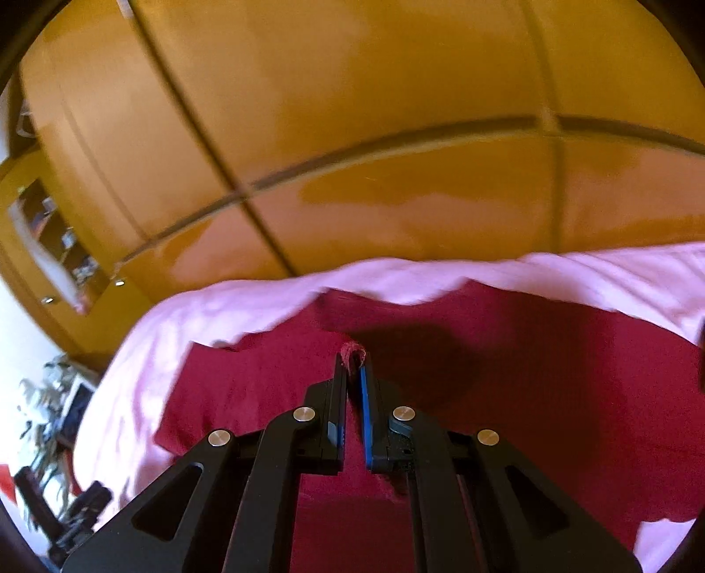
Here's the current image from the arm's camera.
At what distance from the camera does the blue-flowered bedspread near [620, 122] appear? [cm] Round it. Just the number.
No blue-flowered bedspread in this image.
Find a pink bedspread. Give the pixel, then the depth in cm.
[229, 304], 45 centimeters
